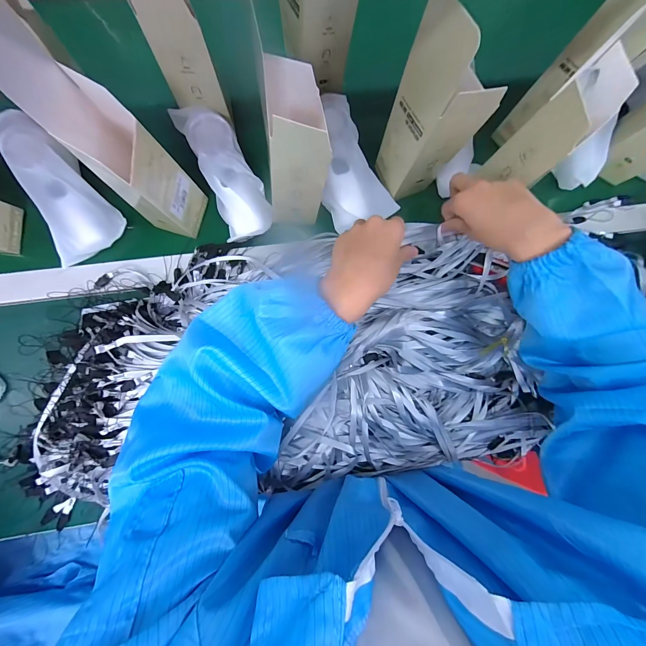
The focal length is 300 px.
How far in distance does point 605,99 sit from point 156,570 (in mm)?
575

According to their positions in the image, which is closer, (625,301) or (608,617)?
(608,617)

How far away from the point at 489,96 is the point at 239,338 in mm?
334

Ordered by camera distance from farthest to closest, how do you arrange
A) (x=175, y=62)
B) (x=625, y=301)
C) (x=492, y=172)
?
1. (x=492, y=172)
2. (x=175, y=62)
3. (x=625, y=301)

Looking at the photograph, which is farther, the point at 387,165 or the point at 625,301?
the point at 387,165

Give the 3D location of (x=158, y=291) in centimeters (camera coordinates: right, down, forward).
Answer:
(-21.9, -4.2, 40.3)

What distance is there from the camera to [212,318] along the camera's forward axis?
31.3 centimetres

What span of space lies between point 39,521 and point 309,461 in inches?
14.00

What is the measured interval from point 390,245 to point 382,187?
170 mm

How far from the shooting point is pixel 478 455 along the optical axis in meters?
0.421

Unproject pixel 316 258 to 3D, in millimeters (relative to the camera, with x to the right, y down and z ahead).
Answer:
(-9, -85, 401)

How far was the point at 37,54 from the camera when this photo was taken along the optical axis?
232 millimetres

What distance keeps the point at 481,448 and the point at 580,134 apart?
0.374m

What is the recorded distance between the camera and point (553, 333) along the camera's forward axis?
307 millimetres

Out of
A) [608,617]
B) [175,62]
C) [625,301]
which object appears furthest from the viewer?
[175,62]

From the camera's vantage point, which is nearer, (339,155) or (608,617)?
(608,617)

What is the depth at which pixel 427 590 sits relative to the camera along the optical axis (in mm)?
204

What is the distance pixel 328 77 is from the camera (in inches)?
16.22

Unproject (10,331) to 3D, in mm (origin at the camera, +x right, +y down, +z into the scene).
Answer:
(-410, 11, 397)

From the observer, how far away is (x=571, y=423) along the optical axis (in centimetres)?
30.6

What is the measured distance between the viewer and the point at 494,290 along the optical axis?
0.414 m

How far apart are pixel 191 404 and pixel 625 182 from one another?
0.720 metres

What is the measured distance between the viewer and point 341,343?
0.292m
